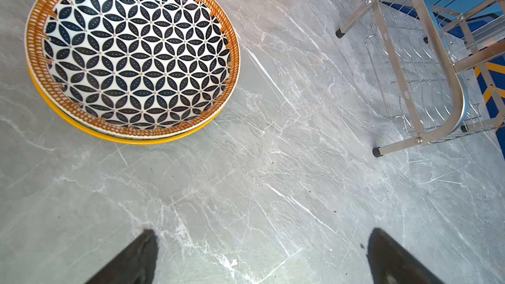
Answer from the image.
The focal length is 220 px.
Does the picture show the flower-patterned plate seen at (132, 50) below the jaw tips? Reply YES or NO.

NO.

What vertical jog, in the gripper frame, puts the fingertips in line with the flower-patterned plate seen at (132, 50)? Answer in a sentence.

For the arm to point straight at the flower-patterned plate seen at (132, 50), its up/down shift in the end effector's frame is 3.7 cm up.

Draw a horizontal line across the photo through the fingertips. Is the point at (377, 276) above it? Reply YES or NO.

NO.

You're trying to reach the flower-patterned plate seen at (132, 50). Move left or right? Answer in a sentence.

Aligning the TCP with the flower-patterned plate seen at (132, 50) requires a shift to the left.

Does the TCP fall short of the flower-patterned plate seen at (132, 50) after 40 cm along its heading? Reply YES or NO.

NO.

